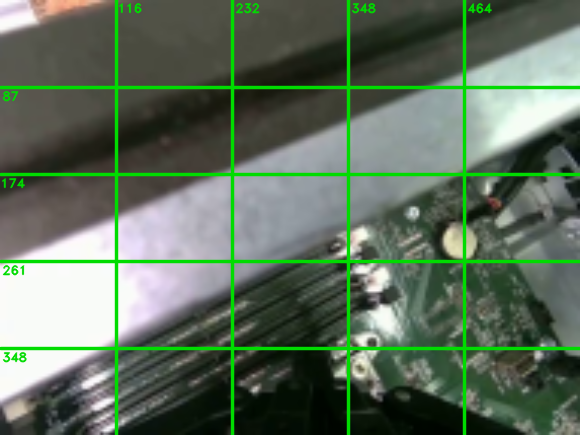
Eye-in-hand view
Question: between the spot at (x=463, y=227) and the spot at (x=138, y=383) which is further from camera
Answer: spot at (x=463, y=227)

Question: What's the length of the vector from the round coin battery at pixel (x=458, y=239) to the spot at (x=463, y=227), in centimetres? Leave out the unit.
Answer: 0.7

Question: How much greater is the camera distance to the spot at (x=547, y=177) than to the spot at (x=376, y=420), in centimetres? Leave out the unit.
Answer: 15.1

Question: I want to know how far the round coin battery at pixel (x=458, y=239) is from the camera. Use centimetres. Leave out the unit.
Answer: 18.7

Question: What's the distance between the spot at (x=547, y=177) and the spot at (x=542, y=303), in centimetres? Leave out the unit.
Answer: 8.7

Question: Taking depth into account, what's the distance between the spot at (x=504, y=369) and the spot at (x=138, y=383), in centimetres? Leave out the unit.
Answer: 17.7

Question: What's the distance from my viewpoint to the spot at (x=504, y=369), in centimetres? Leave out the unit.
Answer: 18.2

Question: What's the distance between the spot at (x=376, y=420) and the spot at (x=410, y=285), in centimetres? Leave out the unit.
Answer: 11.6

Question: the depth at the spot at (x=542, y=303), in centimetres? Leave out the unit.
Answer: 19.1

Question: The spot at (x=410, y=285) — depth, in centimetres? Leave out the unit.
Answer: 18.4

